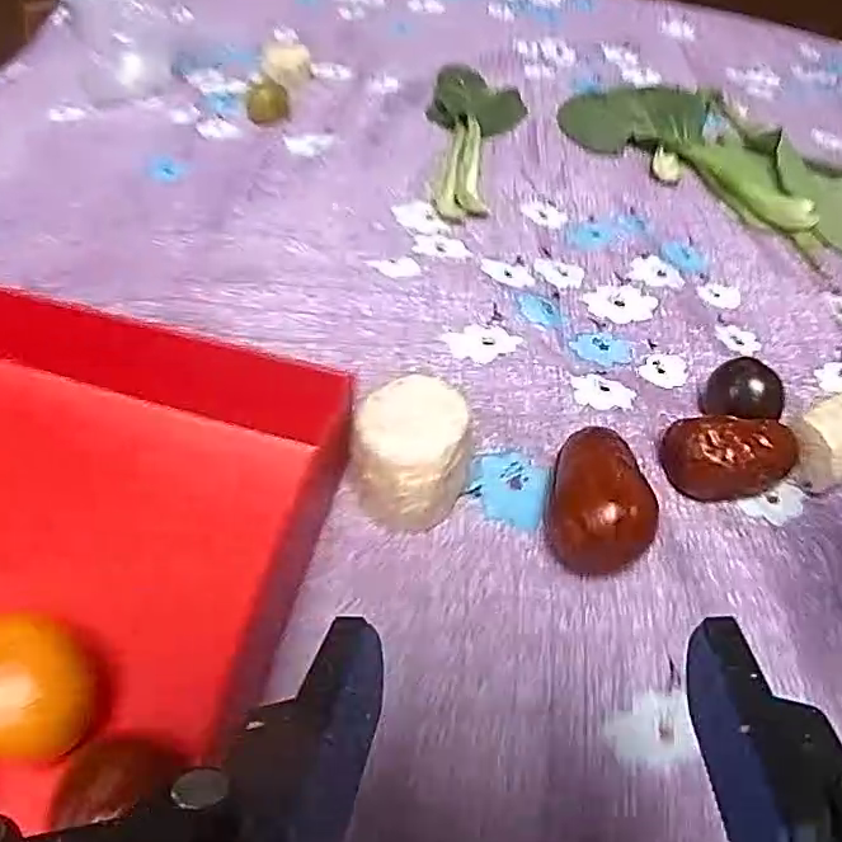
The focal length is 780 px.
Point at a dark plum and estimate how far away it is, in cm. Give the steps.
Position in the image: (742, 389)
Edges: (704, 388), (784, 388)
Apparent span = 784 - 704 = 80 px
Real span ≈ 2.7 cm
Distance = focal length × real span / apparent span = 780 × 2.7 / 80 = 26.3 cm
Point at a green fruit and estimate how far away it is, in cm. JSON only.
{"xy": [268, 100], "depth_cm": 36.4}
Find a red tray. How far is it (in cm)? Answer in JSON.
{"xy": [80, 338], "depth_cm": 21.3}
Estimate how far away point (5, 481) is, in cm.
19.7
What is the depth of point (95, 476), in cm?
20.6
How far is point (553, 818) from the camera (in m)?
0.170
